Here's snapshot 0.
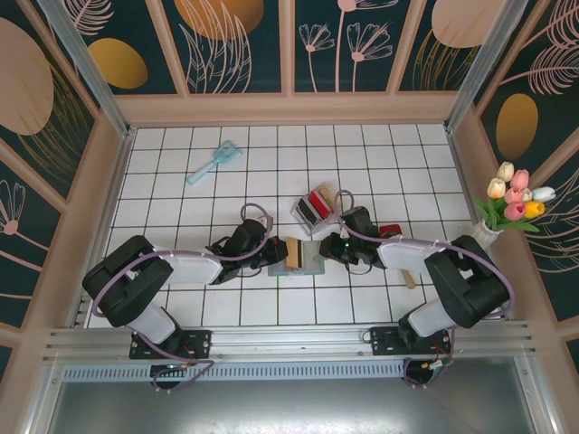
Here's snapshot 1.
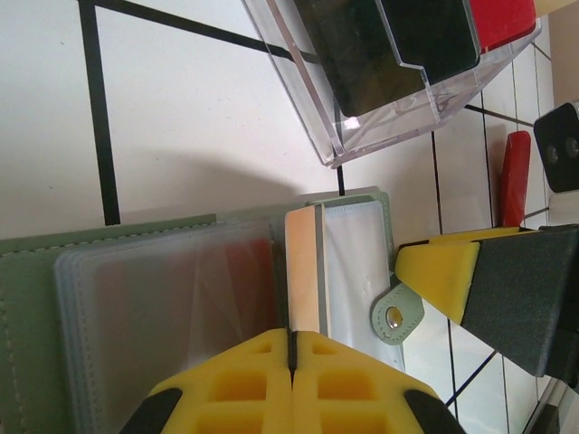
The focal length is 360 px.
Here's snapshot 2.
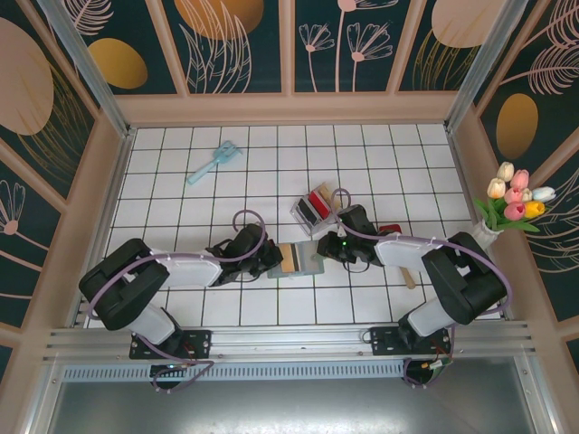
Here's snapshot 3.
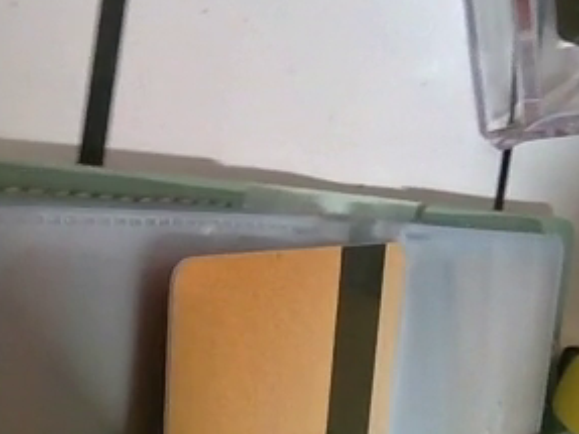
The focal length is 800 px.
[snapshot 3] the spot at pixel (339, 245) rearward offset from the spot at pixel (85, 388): 3.4 centimeters
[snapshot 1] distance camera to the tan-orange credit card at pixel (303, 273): 11.2 centimeters
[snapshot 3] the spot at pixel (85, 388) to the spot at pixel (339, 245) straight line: 4.9 centimeters
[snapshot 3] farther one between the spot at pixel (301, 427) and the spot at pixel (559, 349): The spot at pixel (559, 349)
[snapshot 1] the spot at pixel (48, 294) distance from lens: 8.4 centimeters
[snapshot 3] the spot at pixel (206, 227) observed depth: 10.3 centimeters
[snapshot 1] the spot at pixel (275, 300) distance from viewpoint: 12.8 centimeters
